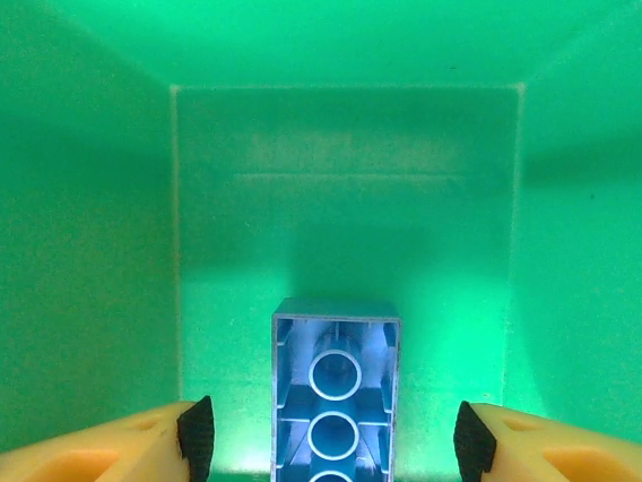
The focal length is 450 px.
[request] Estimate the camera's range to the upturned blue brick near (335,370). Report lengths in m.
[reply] 0.124m
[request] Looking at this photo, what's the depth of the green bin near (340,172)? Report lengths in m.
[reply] 0.138m
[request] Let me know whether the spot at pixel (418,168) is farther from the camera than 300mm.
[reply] no
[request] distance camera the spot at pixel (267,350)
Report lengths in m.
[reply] 0.145m
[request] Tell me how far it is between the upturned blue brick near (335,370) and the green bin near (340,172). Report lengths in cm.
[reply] 5.9cm
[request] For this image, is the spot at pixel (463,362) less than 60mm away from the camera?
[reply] no
